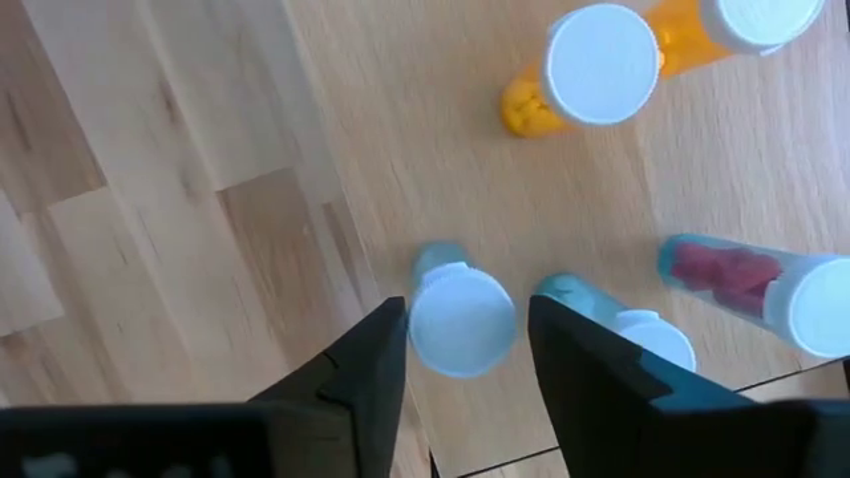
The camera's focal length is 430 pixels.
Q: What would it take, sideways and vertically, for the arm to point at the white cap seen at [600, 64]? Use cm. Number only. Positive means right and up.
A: (2.6, 5.9)
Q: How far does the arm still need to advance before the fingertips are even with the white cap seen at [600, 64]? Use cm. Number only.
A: 0.7
